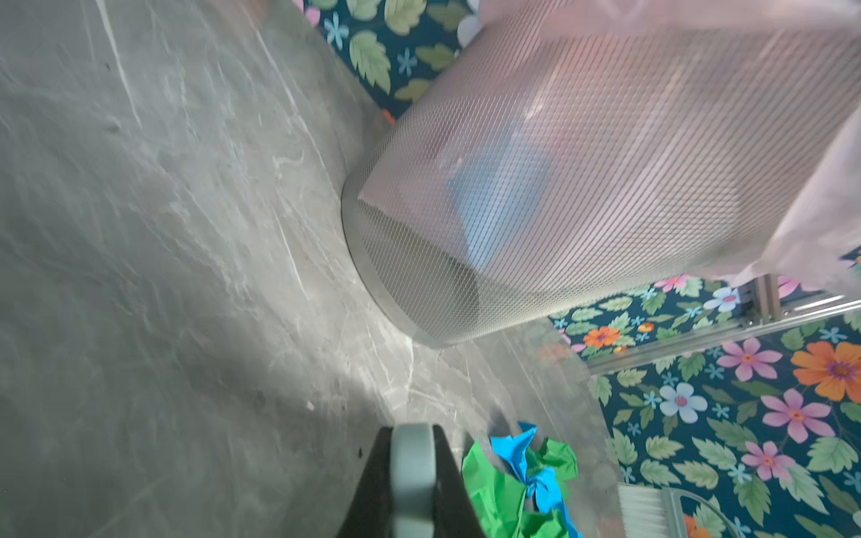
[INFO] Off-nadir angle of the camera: 62°
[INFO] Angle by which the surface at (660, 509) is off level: 86°
